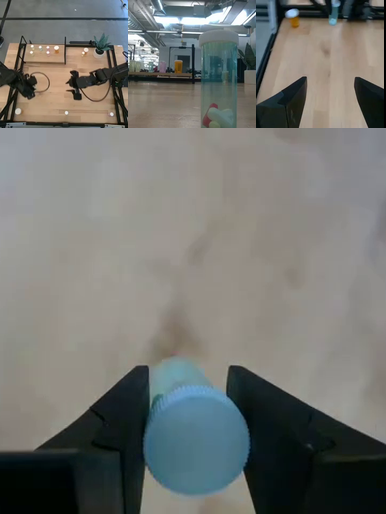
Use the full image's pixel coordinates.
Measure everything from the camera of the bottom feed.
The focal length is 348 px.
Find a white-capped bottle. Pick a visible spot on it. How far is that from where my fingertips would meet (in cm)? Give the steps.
Where the fingertips would meet: at (188, 384), depth: about 11.0 cm
White-capped bottle: at (193, 439), depth: about 8.3 cm
Ahead = object depth - fingertip depth = 8.3 - 11.0 = -2.7 cm
Right of the fingertips: about -0.1 cm
Down from the fingertips: about 0.8 cm
Straight-line distance = sqrt(ahead^2 + right^2 + down^2) = sqrt((-2.7)^2 + (-0.1)^2 + 0.8^2) = 2.8 cm
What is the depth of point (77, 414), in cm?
27.5
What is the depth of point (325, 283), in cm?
30.2
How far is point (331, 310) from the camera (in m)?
0.302
